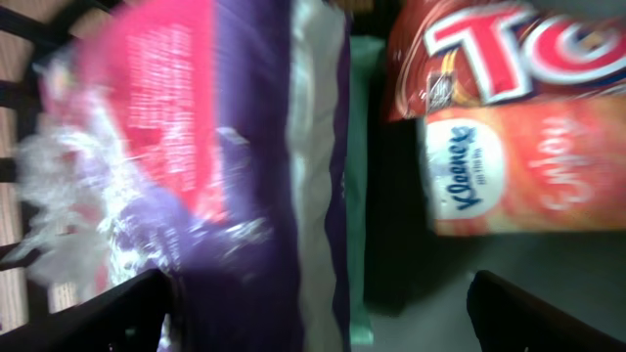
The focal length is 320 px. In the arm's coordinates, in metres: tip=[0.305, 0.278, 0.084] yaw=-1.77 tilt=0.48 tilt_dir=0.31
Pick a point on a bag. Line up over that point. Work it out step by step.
Bag: pixel (183, 157)
Where the gripper would land: (311, 289)
Offset right in the picture ~ -0.028 m
Offset up in the picture ~ 0.038 m
Picture right, in the arm's axes = (cos(yaw), sin(yaw)) = (cos(-1.77), sin(-1.77)) = (-0.198, -0.980)
Picture up, in the arm's axes = (-sin(yaw), cos(yaw)) = (0.980, -0.198)
Move = offset right * picture right + offset up * picture up = -0.028 * (-0.198, -0.980) + 0.038 * (0.980, -0.198) = (0.043, 0.020) m
New position = tip + move = (0.305, 0.278) + (0.043, 0.020) = (0.348, 0.298) m
Length of the move = sqrt(0.043**2 + 0.020**2) = 0.047 m
Lined up before moving (within 0.02 m)? 0.047 >= 0.02, so no
